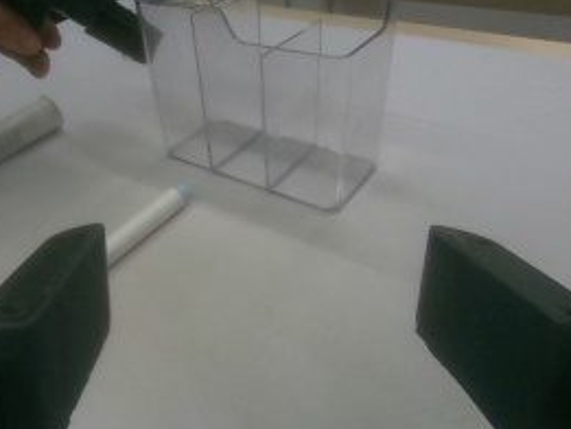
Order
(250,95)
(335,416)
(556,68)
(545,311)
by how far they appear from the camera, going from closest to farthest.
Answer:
(545,311)
(335,416)
(250,95)
(556,68)

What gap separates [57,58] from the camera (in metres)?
0.470

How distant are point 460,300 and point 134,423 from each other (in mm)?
134

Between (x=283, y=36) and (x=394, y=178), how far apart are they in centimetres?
10.7

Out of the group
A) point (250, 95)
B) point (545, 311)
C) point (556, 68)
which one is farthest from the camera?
point (556, 68)

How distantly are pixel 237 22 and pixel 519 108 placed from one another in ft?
0.689

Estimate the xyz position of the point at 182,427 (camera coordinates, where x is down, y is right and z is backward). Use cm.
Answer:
(7.8, -3.8, -17.0)

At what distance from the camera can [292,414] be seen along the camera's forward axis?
0.576 feet

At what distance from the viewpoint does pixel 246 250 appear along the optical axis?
0.800 feet

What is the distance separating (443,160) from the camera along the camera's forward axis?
306 millimetres

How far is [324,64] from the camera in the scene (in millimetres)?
215

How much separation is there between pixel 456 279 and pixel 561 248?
18.3cm

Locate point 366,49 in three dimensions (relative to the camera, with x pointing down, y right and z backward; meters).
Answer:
(-0.074, 0.036, -0.222)

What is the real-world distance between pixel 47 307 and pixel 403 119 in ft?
1.036

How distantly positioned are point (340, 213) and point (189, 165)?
0.105 m

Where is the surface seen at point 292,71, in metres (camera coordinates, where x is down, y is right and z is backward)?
(-0.067, 0.002, -0.225)

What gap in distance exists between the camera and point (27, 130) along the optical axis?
322 millimetres

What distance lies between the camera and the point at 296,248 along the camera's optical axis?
0.803 feet

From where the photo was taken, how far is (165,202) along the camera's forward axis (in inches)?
10.22

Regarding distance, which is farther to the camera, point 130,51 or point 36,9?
point 130,51

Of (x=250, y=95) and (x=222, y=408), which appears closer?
(x=222, y=408)

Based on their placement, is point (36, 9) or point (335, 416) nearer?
point (335, 416)

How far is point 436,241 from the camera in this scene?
0.096m
